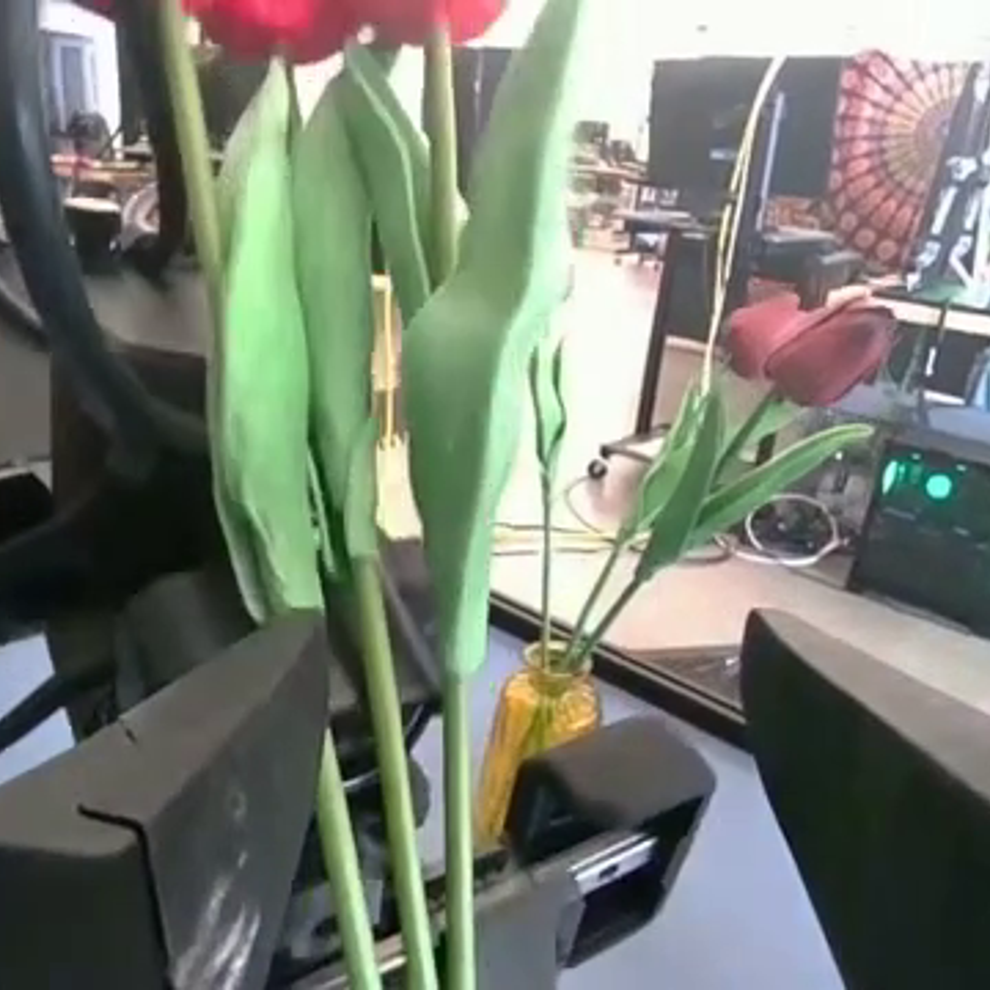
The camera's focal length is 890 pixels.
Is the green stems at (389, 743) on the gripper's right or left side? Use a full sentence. The green stems at (389, 743) is positioned to the gripper's left.
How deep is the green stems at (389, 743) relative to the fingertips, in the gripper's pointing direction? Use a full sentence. The forward distance from the fingertips along the gripper's pointing direction to the green stems at (389, 743) is 2.3 cm.
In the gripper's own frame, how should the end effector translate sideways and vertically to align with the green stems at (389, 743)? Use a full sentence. The in-plane displacement from the gripper axis to the green stems at (389, 743) amounts to 2.2 cm to the left and 3.0 cm down.
